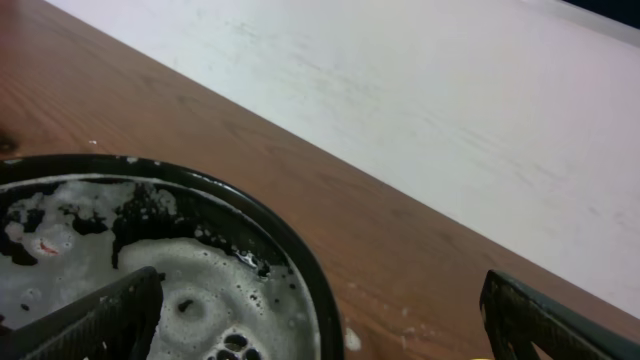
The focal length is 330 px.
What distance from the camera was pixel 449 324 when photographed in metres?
0.369

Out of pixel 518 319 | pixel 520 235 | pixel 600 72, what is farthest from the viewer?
pixel 520 235

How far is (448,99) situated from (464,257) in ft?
0.857

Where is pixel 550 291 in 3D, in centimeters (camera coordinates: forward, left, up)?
(52.2, -37.9, -18.4)

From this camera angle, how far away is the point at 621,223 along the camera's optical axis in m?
0.517

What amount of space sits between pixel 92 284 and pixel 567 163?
64.5 cm

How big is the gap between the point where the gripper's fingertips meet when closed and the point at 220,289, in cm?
22.0

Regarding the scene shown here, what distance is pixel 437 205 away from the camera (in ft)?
2.016

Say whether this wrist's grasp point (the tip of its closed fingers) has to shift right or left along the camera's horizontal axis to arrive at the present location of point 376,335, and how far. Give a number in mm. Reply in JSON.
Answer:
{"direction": "right", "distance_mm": 58}

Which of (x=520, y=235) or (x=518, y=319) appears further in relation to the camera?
(x=520, y=235)

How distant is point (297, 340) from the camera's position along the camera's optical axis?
27.6cm

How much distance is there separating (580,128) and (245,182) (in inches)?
20.31

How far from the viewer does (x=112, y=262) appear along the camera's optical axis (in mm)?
269

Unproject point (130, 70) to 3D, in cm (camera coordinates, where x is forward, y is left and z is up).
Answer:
(62.1, 36.0, 20.8)

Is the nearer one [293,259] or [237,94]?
[293,259]

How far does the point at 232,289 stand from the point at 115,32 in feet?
2.395

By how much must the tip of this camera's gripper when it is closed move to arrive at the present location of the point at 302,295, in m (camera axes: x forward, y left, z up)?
(0.223, 0.014, -0.080)

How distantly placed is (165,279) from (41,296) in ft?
0.267

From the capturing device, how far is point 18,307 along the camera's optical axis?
216mm

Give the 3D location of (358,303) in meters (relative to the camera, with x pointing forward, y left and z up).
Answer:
(0.342, -0.044, -0.132)

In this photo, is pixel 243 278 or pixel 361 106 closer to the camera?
pixel 243 278

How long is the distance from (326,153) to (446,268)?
1.000 feet

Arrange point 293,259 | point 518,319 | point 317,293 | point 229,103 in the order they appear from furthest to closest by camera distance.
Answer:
point 229,103 > point 293,259 > point 317,293 > point 518,319

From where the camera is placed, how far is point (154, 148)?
17.21 inches

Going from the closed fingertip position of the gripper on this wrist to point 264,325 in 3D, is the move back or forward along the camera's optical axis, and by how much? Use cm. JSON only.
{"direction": "forward", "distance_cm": 18.0}

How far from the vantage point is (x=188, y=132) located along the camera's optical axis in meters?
0.509

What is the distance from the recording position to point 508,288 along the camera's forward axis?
0.083 metres
